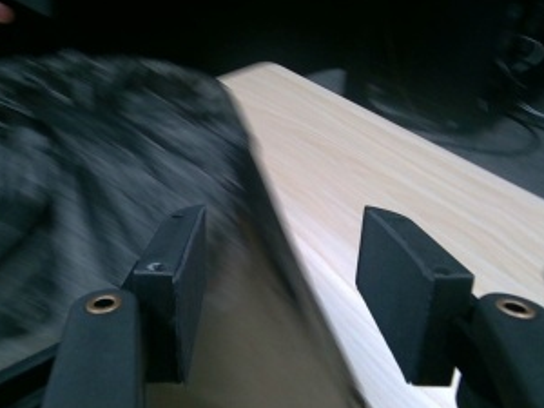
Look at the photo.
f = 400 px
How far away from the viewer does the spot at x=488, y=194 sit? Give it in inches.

17.2 in

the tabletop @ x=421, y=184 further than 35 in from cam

no

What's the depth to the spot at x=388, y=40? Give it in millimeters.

1606 mm

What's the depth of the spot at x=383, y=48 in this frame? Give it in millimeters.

1634 mm

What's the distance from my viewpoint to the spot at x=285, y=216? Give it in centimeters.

41.8 cm

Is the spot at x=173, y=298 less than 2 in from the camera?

no

